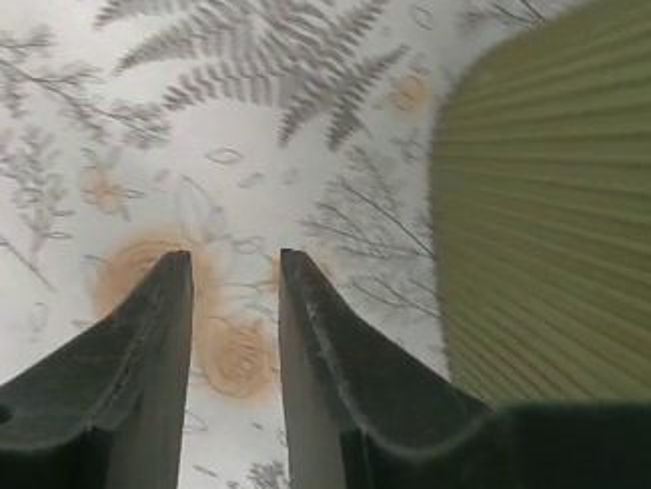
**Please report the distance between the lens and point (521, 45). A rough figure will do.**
26 centimeters

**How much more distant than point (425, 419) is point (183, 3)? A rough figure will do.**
20 centimeters

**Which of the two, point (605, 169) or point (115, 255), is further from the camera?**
point (115, 255)

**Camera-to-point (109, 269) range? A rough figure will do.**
29 centimeters

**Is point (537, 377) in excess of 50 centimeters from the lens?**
no

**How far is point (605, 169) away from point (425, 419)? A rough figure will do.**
12 centimeters

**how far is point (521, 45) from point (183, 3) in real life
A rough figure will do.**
12 centimeters

